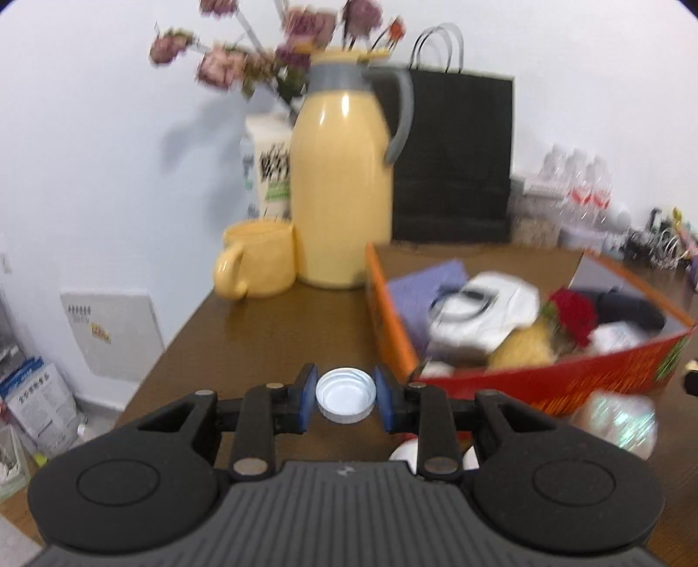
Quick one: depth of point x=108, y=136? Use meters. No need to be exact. 0.57 m
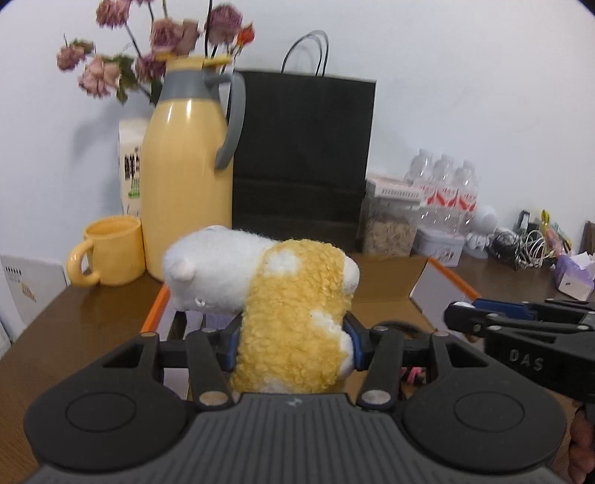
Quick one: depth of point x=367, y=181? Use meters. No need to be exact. 0.47 m
